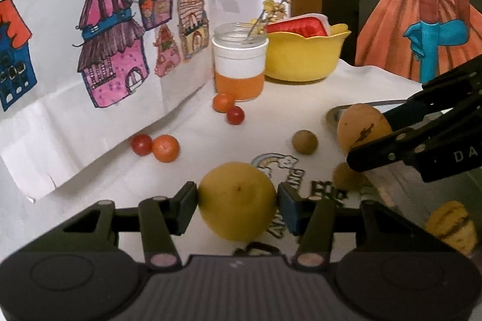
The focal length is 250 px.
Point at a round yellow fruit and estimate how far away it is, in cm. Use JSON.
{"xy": [237, 195], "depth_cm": 14.1}
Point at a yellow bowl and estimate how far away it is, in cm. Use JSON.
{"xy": [295, 58], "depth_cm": 39.5}
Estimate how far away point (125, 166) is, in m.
0.250
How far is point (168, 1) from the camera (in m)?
0.257
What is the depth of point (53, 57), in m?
0.157
